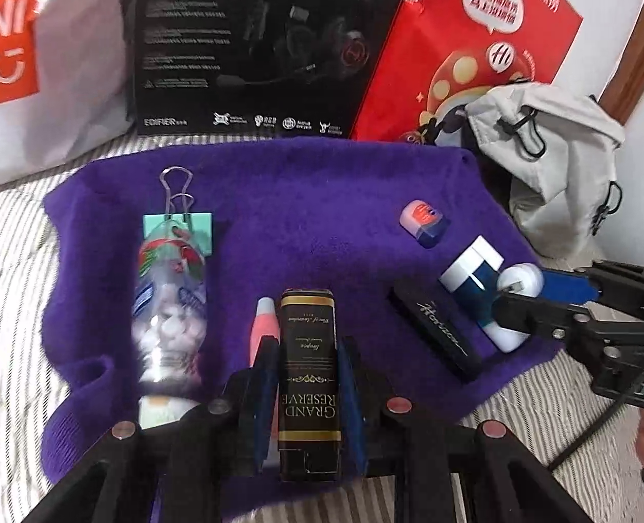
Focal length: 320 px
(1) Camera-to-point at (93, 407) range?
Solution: 9.1 cm.
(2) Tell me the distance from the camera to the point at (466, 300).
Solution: 20.0 cm.
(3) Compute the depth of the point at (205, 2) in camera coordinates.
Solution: 16.3 cm.
